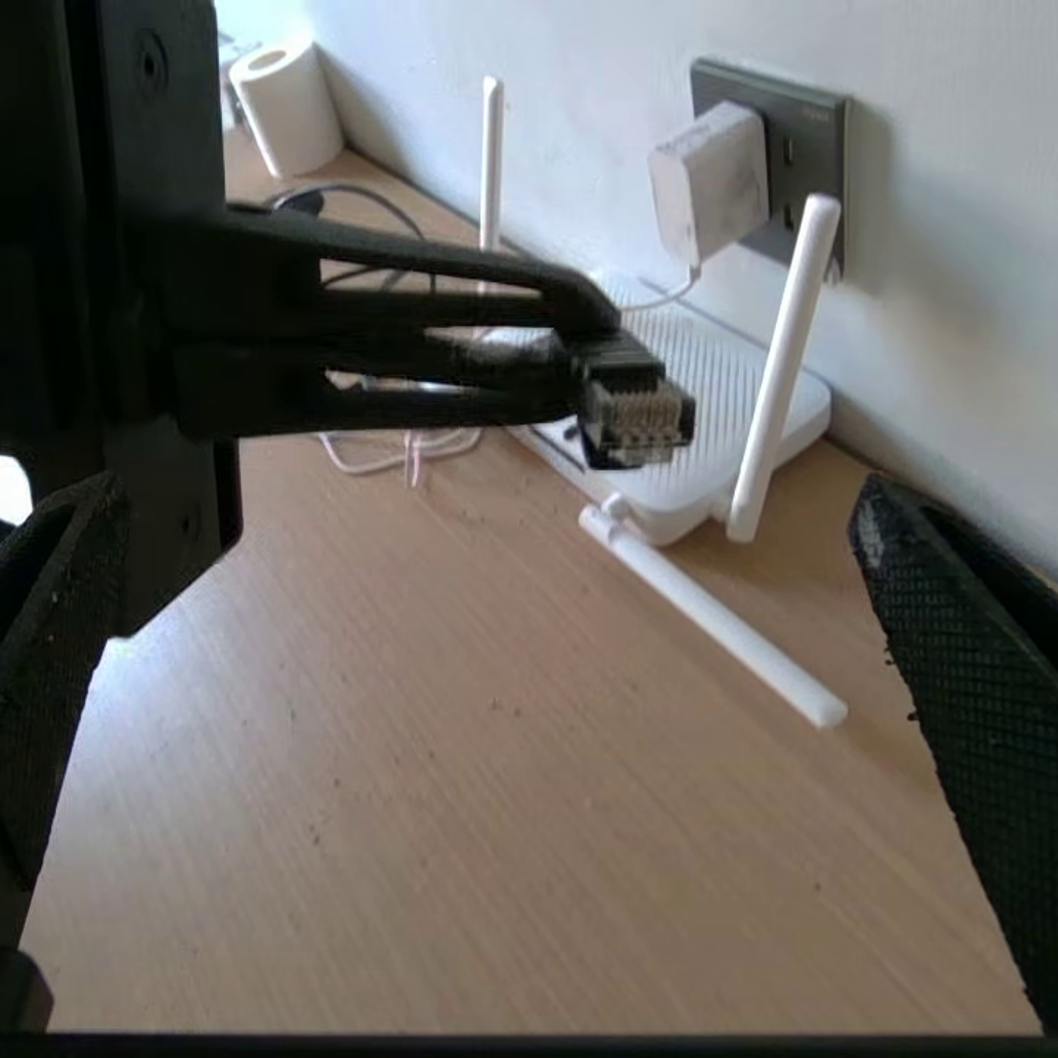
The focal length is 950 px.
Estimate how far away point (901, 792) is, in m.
0.37
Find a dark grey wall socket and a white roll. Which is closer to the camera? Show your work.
Dark grey wall socket: at (801, 112), depth: about 39.1 cm
White roll: at (278, 83), depth: about 85.6 cm
Depths: 39.1 < 85.6
Answer: dark grey wall socket
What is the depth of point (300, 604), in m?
0.54
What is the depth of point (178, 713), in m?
0.51
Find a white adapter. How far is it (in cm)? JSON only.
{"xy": [710, 181], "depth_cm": 42.2}
